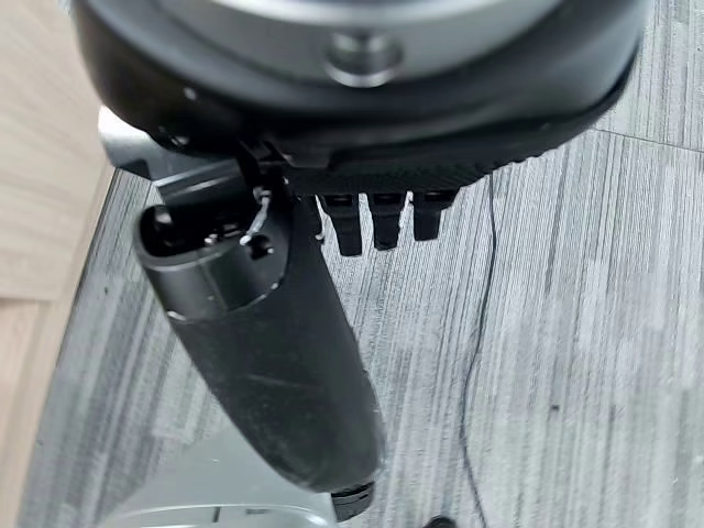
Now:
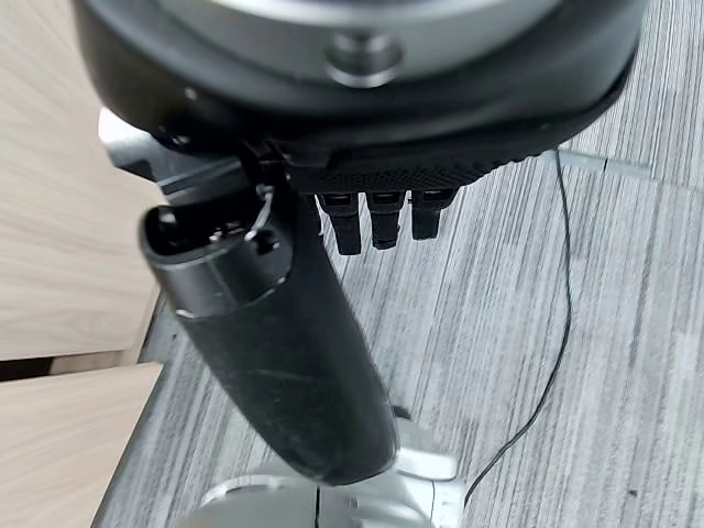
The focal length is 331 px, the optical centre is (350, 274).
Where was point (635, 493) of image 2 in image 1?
[557, 408]
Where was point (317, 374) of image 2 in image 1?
on the gripper
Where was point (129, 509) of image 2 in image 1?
[63, 469]
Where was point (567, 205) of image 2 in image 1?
hidden
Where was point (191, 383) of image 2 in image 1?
[126, 336]
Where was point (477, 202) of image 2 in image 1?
hidden
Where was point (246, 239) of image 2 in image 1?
moved
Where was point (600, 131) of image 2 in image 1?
hidden
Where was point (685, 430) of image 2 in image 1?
[600, 347]
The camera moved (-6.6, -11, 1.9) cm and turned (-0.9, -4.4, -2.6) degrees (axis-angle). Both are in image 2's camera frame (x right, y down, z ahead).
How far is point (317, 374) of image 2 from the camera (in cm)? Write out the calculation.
Same point in image 1: it moves with the camera, so can't triangulate
Depth by eye ≈ 7.1 cm
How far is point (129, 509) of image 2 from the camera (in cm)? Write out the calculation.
Same point in image 1: (63, 469)
Lens distortion: small
With the camera's turn undone = (63, 469) rotated by (0.9, 4.4, 2.6) degrees = (99, 439)
Shift in y = 439 - 509 = -70 px
Pixels from centre = 439 - 274 = 165 px
Depth = (focal length × move down - pixels from centre × move ahead) / shift = (331 × (-11) - 165 × 1.9) / (-70) = (-3641 - 313.5) / (-70) = -3954.5 / (-70) = 56.5 cm
